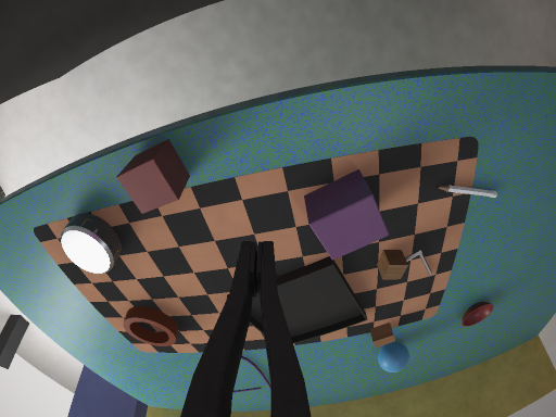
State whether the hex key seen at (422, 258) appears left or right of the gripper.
right
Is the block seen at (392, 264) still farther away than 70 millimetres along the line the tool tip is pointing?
yes
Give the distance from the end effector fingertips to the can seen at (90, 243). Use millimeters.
284 millimetres
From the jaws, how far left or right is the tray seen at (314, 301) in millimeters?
right 64 millimetres
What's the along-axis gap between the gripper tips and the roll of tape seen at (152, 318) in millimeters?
141 millimetres
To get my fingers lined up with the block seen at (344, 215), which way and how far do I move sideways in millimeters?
right 71 millimetres
